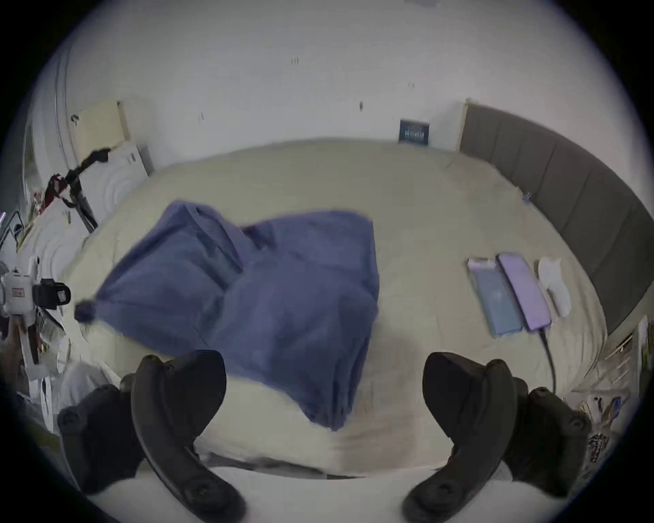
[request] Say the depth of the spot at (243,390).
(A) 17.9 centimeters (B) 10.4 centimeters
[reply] (A) 17.9 centimeters
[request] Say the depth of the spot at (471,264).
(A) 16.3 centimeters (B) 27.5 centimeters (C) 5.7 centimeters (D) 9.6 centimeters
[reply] (B) 27.5 centimeters
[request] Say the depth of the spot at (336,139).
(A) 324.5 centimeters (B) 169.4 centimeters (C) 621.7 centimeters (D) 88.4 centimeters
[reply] (D) 88.4 centimeters
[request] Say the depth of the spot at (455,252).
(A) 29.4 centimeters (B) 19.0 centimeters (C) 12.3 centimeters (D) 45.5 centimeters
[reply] (A) 29.4 centimeters
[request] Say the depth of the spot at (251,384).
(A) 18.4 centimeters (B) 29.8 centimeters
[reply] (A) 18.4 centimeters
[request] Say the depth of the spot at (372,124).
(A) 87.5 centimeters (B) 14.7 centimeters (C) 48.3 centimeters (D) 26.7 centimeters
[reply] (A) 87.5 centimeters
